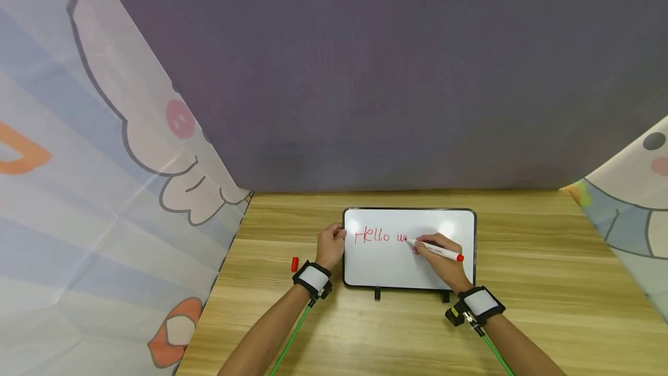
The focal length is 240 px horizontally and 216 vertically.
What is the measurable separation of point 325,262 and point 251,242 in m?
0.313

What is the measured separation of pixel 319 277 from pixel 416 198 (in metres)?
0.420

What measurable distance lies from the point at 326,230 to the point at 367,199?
25.4 cm

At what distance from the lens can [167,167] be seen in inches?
17.84

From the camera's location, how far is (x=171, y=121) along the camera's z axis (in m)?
0.468

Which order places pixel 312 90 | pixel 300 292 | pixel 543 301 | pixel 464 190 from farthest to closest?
pixel 464 190 > pixel 543 301 > pixel 312 90 > pixel 300 292

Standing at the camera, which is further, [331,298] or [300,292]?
[331,298]

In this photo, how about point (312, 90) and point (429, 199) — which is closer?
point (312, 90)

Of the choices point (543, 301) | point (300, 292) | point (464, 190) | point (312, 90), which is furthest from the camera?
point (464, 190)

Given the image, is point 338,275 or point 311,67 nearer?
point 311,67

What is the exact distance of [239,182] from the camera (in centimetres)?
71.7

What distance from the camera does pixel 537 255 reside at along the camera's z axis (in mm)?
598

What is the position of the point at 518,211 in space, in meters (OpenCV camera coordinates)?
(0.517, 0.075, 0.668)

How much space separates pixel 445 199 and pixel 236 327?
653 mm

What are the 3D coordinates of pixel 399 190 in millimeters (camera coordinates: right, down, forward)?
(210, 11, 774)

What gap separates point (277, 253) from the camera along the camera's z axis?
0.644 m

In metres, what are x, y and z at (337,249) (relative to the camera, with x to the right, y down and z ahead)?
(0.003, 0.144, 0.496)

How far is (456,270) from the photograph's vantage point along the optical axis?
1.497 ft

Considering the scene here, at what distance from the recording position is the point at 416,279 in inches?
21.34

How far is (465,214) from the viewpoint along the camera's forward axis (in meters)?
0.536

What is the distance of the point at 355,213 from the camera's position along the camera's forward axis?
559mm

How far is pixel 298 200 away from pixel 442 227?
0.436 metres

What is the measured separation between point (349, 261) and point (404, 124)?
0.374m
